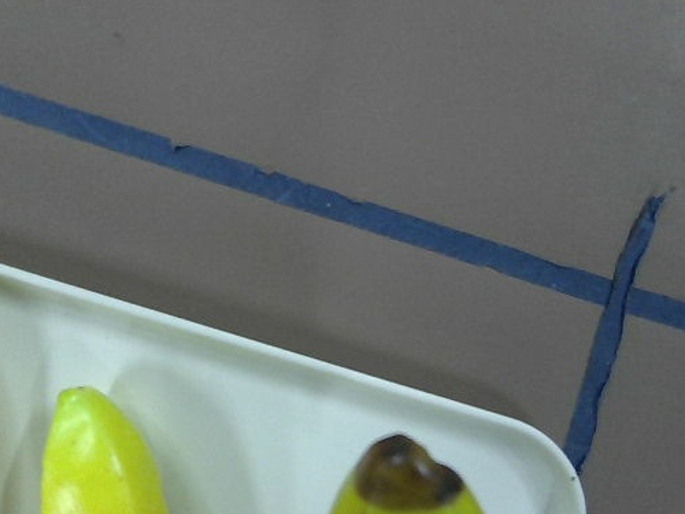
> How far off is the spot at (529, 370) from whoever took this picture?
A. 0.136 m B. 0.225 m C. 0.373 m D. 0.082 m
B
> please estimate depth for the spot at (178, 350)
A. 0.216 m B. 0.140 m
A
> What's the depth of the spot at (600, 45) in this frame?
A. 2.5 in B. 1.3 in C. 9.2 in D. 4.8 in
C
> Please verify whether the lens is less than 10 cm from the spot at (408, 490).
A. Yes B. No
B
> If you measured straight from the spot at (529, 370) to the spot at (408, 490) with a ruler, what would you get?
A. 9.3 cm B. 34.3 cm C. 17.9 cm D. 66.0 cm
A
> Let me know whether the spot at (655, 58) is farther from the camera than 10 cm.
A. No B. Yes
B
